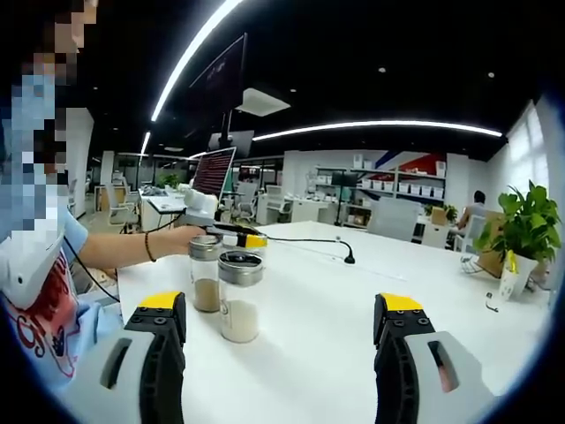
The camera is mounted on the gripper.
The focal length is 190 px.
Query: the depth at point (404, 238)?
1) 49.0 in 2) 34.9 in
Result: 1
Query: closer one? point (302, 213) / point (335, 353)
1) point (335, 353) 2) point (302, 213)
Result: 1
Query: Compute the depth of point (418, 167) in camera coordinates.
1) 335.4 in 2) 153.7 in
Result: 2
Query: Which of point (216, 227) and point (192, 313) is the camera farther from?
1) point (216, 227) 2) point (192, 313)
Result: 1
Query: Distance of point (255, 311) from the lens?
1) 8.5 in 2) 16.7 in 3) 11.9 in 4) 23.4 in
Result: 1
